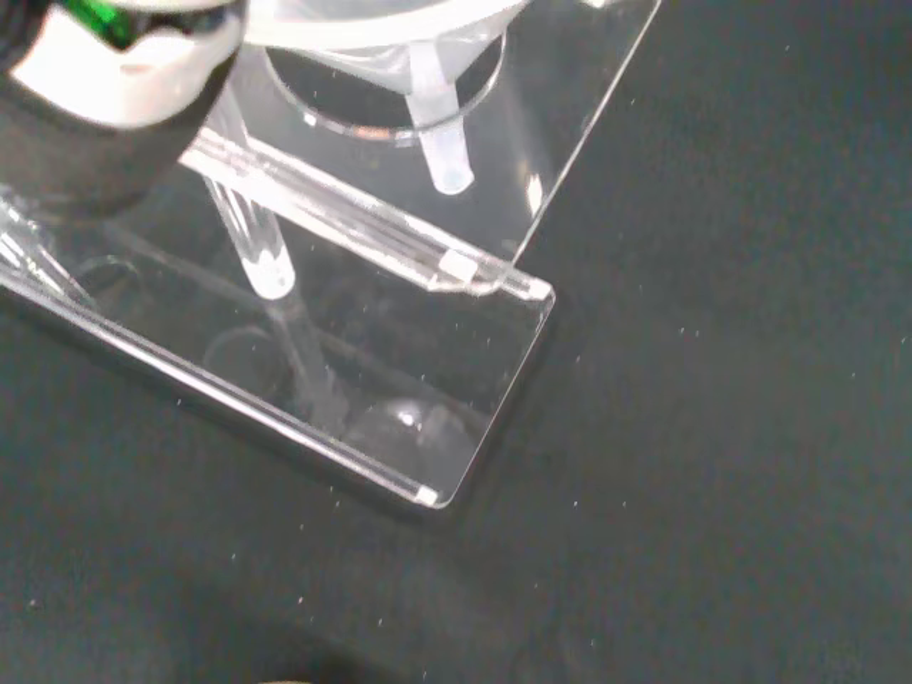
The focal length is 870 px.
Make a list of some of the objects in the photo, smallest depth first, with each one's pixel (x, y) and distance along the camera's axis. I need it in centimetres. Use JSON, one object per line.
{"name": "clear plastic tube", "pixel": [257, 237], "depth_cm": 33.0}
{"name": "clear plastic tube", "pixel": [22, 247], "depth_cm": 34.2}

